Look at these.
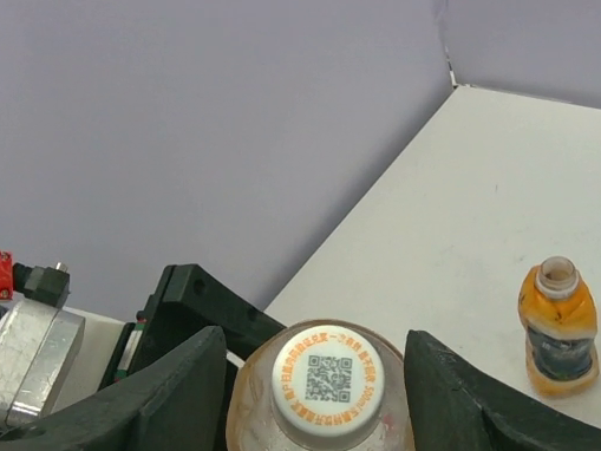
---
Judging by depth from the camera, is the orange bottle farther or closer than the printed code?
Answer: farther
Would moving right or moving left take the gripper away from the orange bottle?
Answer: left
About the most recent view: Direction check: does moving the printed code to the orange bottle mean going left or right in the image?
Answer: right
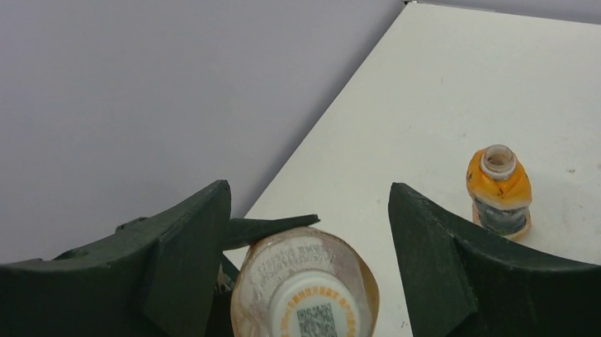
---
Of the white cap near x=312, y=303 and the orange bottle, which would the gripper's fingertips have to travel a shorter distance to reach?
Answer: the white cap
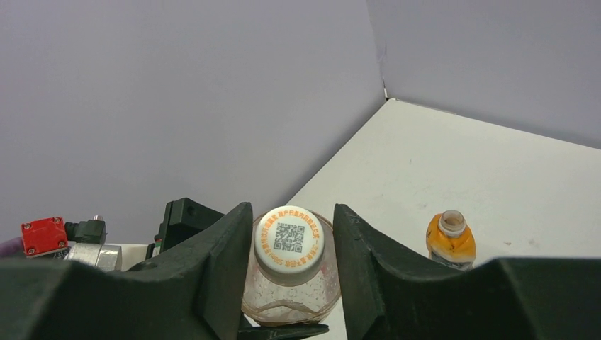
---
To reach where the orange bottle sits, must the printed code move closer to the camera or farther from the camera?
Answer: farther
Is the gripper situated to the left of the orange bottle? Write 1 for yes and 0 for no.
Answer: 1
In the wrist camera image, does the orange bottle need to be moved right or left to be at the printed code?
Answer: left
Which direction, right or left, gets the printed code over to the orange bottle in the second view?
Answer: right
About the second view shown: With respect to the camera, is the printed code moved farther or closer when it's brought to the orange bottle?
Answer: farther
